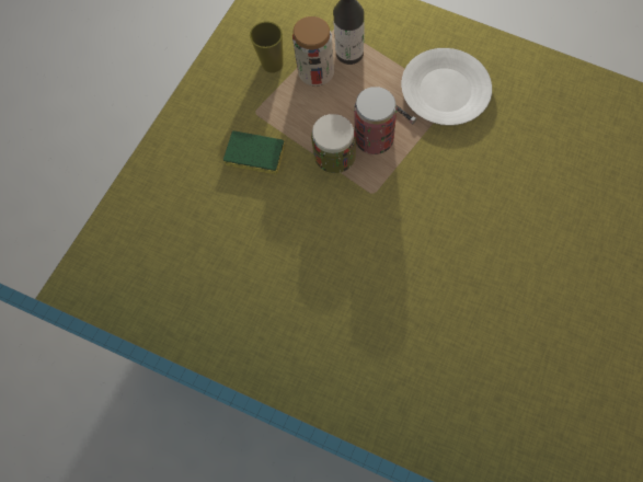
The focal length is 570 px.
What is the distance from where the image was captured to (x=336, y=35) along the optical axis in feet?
4.039

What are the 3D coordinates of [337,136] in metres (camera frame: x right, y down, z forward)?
(0.034, -0.206, 1.123)

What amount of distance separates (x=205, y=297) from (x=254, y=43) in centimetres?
53.6

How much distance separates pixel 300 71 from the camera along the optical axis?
1254mm

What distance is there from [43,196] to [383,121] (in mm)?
1322

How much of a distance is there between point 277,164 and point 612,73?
2.609 feet

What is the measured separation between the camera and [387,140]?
46.01 inches

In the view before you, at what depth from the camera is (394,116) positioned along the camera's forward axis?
111.4 cm

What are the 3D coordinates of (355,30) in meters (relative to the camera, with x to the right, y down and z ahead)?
(0.073, -0.442, 1.198)

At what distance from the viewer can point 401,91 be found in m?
1.266

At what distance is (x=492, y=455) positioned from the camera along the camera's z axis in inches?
38.88

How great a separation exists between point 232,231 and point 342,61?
0.466 meters

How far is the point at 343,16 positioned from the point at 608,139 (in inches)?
24.80

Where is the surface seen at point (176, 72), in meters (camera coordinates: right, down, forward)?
(-0.505, -0.594, 2.087)

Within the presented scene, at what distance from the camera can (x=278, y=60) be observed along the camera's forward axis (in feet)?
4.162

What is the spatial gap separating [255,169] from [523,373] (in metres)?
0.673

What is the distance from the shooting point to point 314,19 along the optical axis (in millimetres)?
1178

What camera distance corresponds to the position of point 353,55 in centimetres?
127.0
